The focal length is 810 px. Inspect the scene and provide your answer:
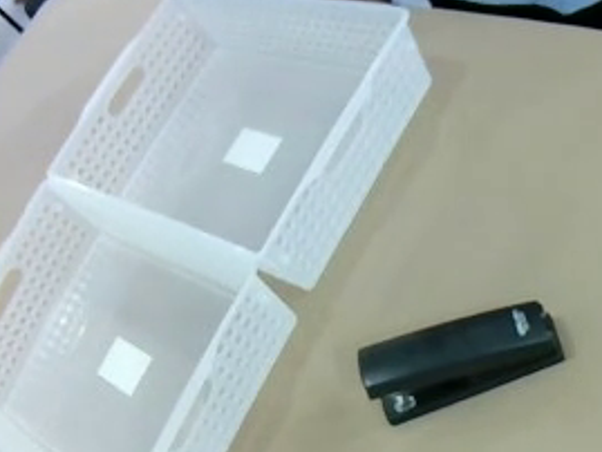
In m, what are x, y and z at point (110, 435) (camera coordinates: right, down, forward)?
(-0.156, 0.162, 0.626)

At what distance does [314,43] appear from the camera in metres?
0.672

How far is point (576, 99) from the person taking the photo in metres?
0.548

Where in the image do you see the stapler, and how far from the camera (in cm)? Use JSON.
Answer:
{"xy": [459, 361], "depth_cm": 44.9}

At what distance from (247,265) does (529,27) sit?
0.284 meters

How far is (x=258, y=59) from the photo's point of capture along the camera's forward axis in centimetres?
74.6

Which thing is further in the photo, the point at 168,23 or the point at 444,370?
the point at 168,23

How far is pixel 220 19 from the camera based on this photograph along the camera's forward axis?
2.427ft

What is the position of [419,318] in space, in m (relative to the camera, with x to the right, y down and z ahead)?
(0.078, 0.061, 0.527)

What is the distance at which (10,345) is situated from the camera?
709 mm

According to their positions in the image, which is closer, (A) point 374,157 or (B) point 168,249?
(A) point 374,157

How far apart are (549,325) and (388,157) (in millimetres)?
213

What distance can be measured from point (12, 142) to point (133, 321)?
0.387m

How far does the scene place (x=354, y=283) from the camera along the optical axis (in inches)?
22.47

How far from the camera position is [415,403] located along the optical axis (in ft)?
1.593

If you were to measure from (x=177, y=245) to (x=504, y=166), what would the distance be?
0.246m

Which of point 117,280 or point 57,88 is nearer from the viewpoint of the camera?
point 117,280

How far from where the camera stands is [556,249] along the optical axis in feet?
1.638
